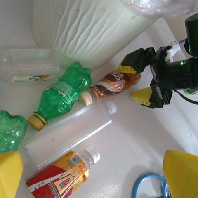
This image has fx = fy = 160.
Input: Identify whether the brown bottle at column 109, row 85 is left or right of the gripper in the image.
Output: right
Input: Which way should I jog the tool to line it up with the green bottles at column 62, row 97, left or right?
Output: left
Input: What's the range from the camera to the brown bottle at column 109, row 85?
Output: 0.36 meters
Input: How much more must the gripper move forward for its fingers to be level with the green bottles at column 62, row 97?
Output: 0.20 meters
